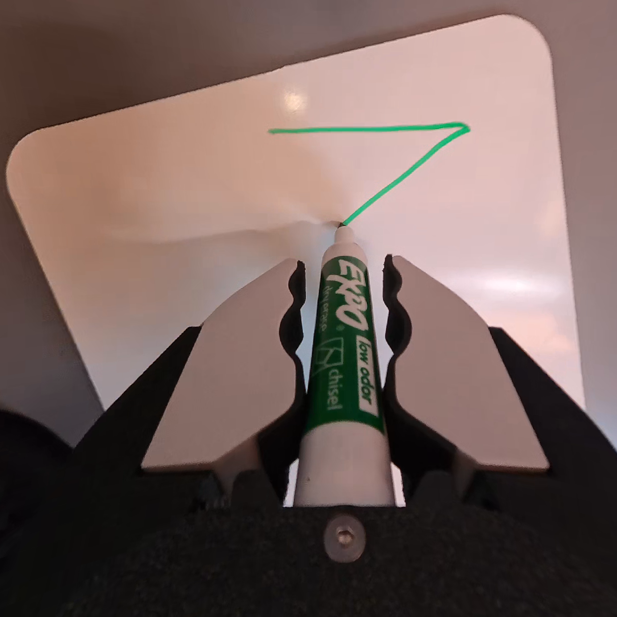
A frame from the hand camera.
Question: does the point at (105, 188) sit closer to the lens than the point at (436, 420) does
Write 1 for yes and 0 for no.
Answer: 0

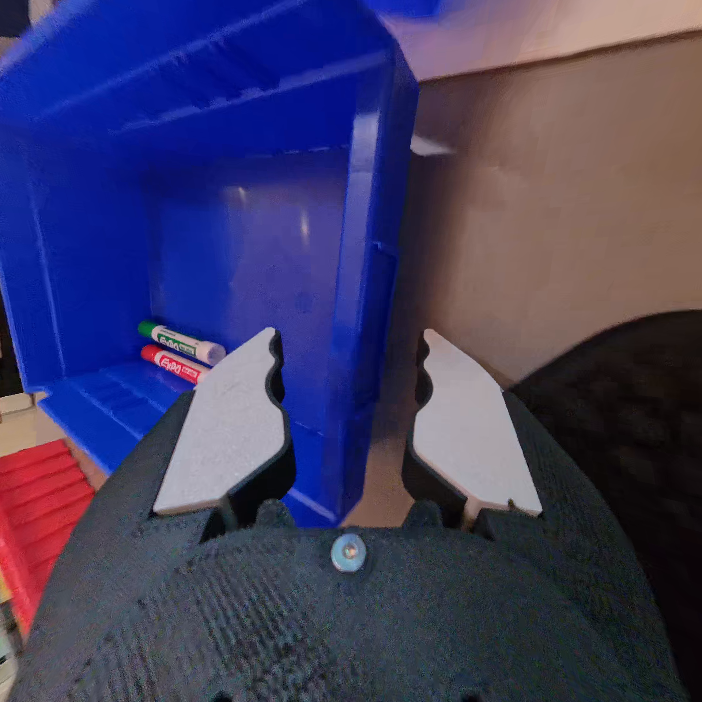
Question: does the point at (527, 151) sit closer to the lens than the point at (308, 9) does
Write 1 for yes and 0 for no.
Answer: 0

